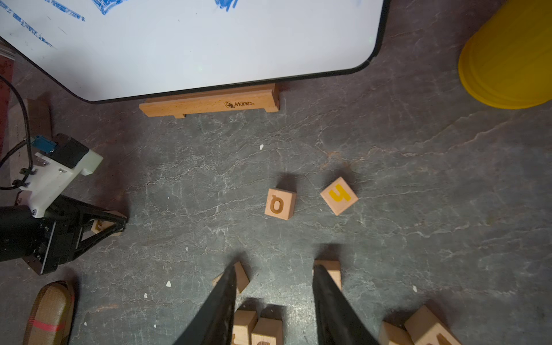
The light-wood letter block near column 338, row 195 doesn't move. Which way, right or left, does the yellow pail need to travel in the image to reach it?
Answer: Left
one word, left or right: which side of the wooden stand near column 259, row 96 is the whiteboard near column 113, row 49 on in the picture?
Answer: Left
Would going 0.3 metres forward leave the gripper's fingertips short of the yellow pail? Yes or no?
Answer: No
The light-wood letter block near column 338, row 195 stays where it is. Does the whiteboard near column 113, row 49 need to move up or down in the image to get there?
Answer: Down
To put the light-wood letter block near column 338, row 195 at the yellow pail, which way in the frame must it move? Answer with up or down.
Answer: Up
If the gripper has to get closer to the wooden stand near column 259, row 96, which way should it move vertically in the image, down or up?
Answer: Up
